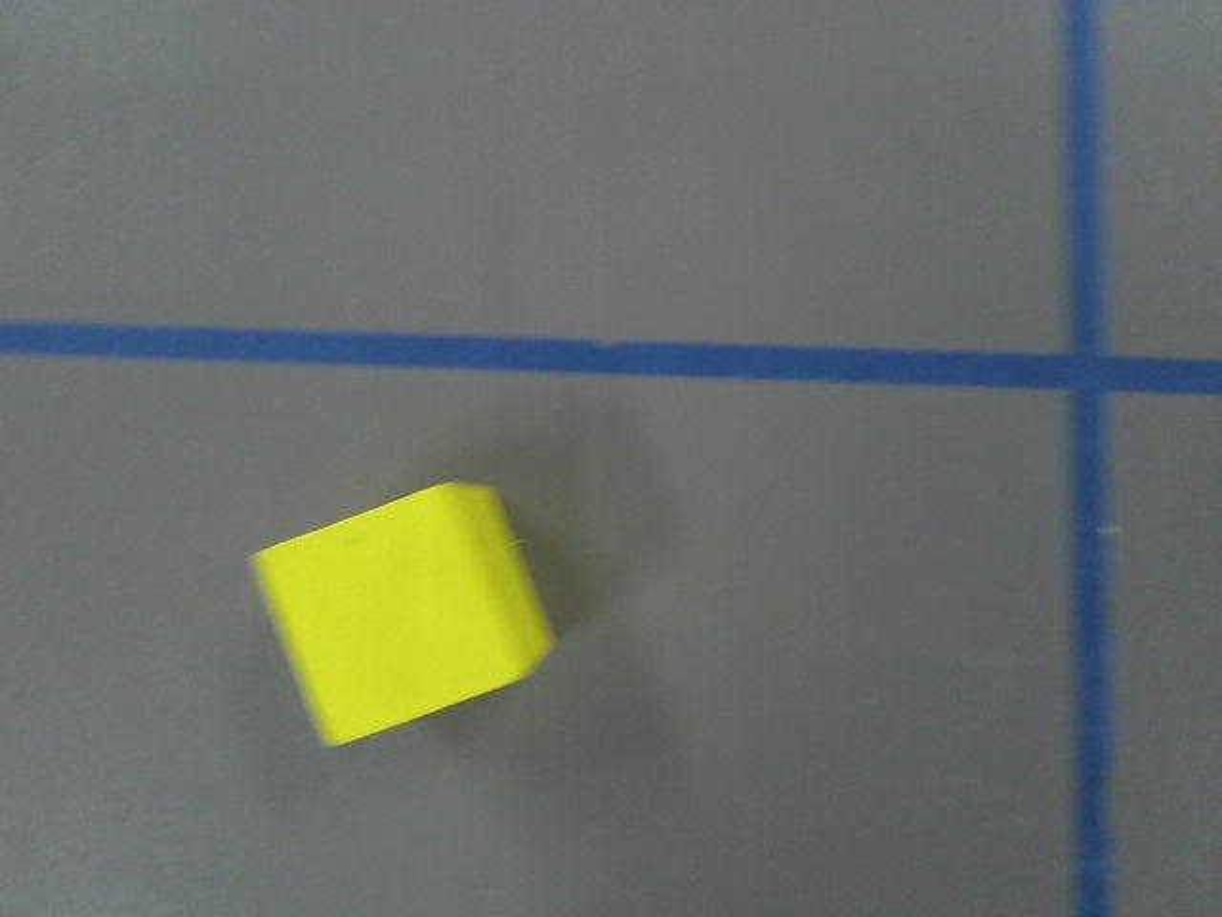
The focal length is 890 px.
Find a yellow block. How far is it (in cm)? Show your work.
Position in the image: (405, 602)
Edges: (368, 510), (442, 707)
Span in the image = √((442 − 368)² + (707 − 510)²) = 210 px
Actual span ≈ 4.9 cm
Depth = focal length × actual span ÷ span in the image = 890 × 4.9 ÷ 210 = 20.8 cm
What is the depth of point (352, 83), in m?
0.26
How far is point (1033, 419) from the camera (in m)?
0.25
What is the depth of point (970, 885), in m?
0.25
